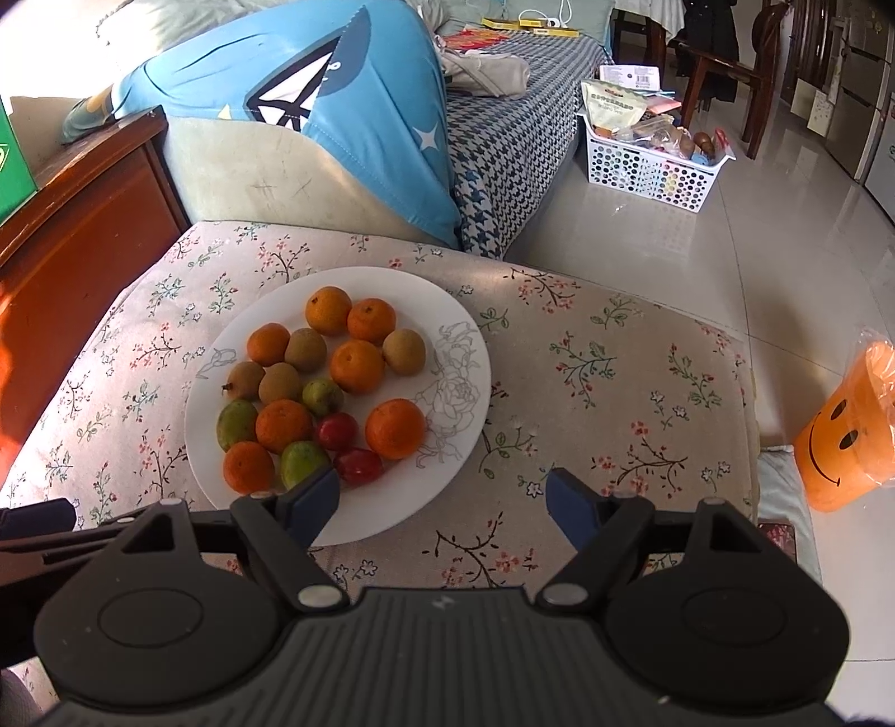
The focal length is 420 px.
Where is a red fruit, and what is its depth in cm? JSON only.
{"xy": [358, 465], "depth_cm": 21.3}
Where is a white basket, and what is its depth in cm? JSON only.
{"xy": [657, 175], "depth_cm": 91.7}
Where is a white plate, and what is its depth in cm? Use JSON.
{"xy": [452, 392], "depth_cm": 24.3}
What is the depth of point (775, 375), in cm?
63.1
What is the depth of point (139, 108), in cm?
30.2
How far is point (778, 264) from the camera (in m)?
0.839
